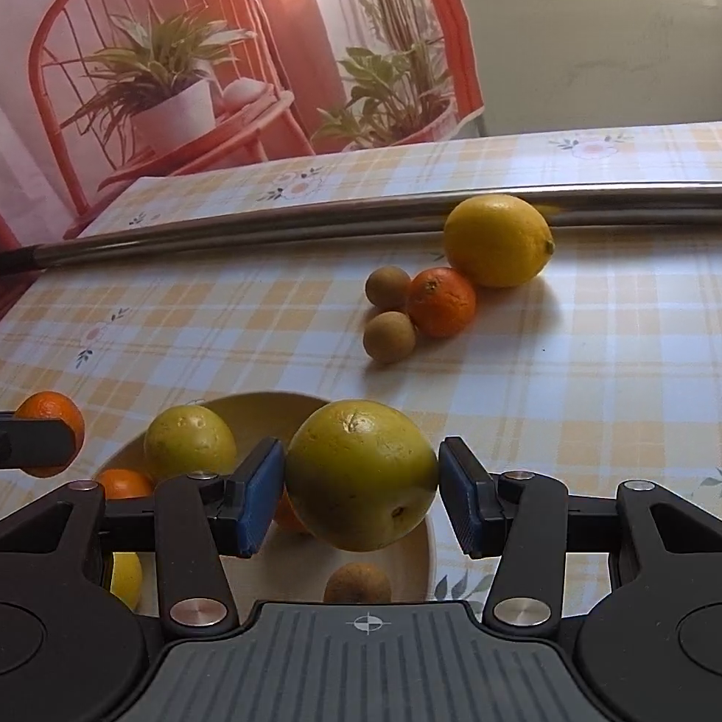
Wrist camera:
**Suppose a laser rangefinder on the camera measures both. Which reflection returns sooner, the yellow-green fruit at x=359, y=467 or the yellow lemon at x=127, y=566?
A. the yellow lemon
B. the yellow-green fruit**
B. the yellow-green fruit

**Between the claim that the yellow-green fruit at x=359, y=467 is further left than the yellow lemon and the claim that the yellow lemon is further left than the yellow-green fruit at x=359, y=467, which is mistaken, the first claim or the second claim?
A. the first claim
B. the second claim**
A. the first claim

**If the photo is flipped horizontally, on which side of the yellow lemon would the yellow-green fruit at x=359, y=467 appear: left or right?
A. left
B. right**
A. left

